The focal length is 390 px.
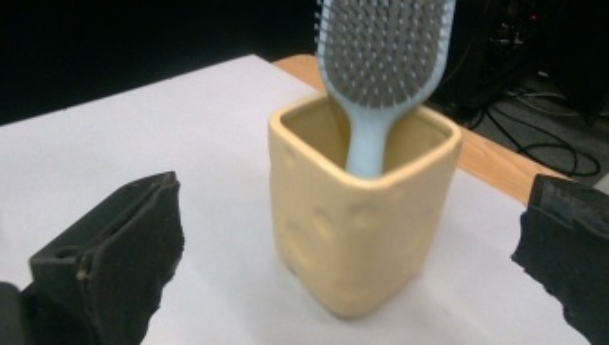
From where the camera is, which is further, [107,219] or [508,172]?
[508,172]

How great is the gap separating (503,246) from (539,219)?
0.227 m

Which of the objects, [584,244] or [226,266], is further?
[226,266]

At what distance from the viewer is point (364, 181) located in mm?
169

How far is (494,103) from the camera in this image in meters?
1.739

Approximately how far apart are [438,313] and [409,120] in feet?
0.396

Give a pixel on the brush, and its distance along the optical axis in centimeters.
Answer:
[389, 29], 19.6 centimeters

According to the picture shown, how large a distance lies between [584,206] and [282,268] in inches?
8.51

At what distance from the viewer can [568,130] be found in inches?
61.78

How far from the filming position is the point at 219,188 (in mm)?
332

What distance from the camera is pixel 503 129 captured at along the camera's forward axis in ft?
5.143

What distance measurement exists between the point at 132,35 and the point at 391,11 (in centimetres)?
90.6

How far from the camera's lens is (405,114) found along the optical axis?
227 mm

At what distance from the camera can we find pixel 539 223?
0.271 feet

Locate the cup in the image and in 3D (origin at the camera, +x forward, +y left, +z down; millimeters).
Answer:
[362, 226], at (181, -27, 25)

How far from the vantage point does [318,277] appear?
0.732ft

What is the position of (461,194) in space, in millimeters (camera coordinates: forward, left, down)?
(330, -133, 18)

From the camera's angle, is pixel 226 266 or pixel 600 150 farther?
pixel 600 150

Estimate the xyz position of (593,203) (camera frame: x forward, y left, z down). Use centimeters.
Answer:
(7.3, -5.5, 0.6)
